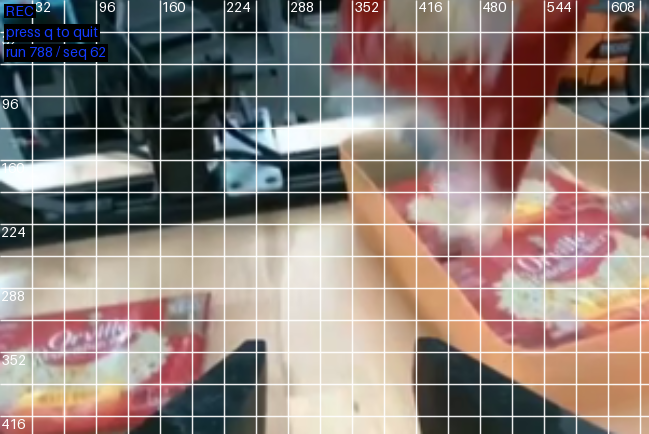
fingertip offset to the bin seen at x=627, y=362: right by 148 mm, then down by 77 mm, then forward by 128 mm
